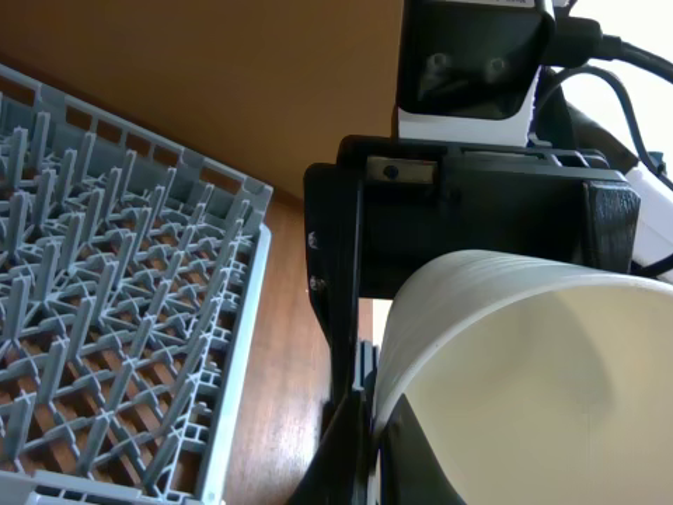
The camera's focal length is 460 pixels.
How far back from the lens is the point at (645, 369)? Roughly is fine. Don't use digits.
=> ten centimetres
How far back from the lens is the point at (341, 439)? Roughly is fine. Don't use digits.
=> seven centimetres
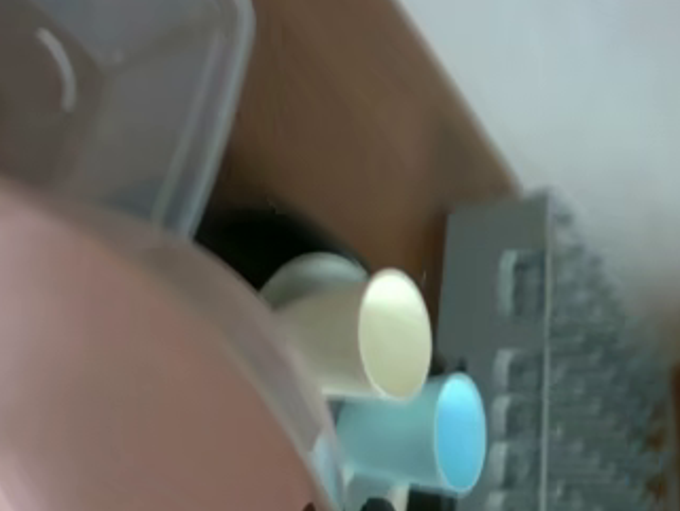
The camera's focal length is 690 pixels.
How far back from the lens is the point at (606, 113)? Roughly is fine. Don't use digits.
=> seventy-four centimetres
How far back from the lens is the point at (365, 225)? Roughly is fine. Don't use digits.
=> fifty-six centimetres
